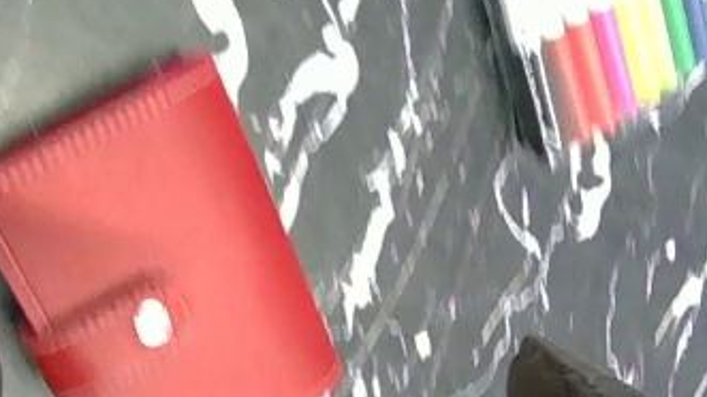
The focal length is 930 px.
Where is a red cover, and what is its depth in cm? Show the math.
Pixel: (120, 205)
Edge pixels: (27, 350), (286, 231)
Size in pixels = sqrt((286 - 27)^2 + (350 - 231)^2) = 285 px
Real size ≈ 7.7 cm
Depth = focal length * real size / size in pixels = 930 * 7.7 / 285 = 25.1 cm
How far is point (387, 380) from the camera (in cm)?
31.4
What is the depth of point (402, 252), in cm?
31.0
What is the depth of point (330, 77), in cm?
28.5
